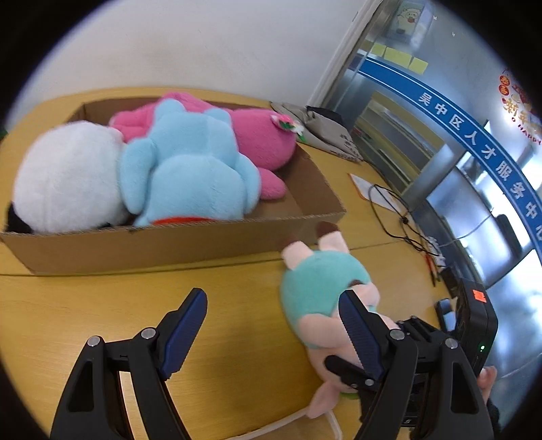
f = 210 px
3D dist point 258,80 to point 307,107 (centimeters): 24.0
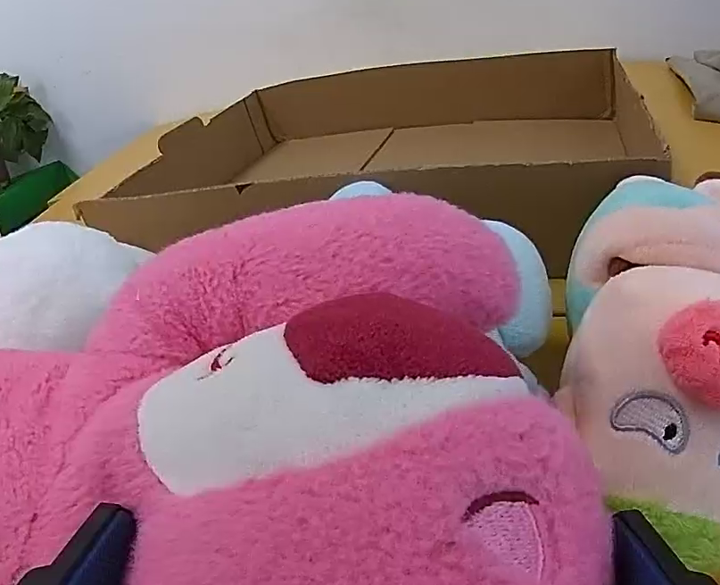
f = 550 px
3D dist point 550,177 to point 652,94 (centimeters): 52.8
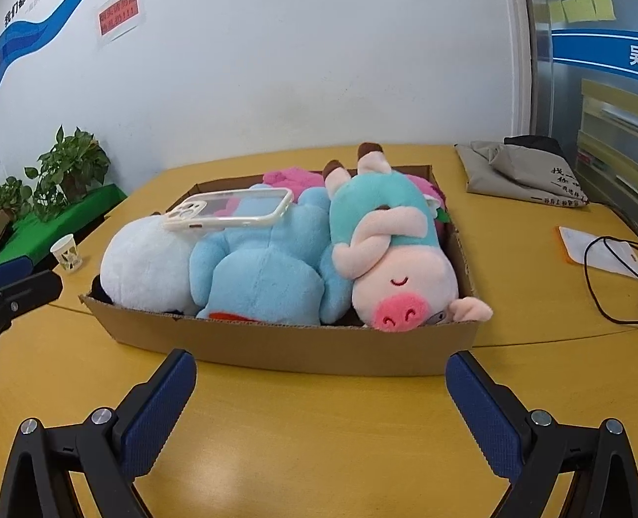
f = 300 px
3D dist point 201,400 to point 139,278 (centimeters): 16.1
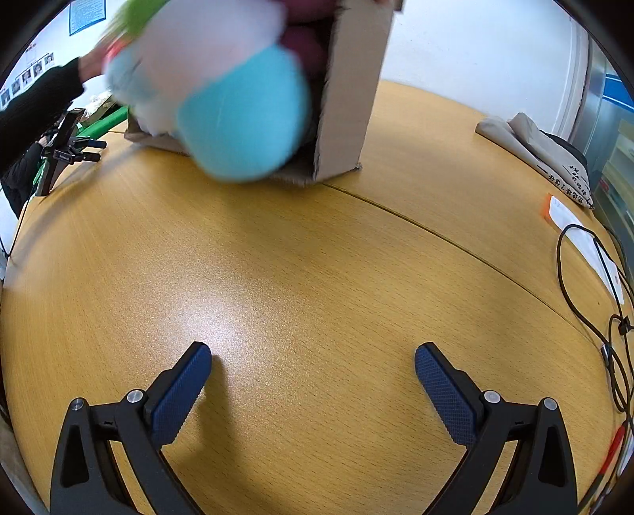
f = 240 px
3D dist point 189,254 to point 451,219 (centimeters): 21.8
